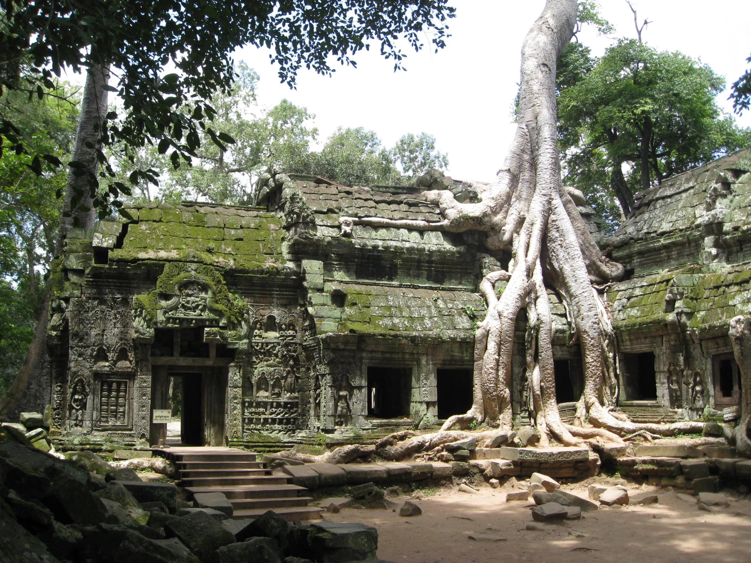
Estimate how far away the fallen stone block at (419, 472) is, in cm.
943.8
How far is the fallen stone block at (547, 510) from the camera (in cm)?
752.0
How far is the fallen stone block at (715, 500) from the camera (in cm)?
822.7
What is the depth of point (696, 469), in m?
8.91
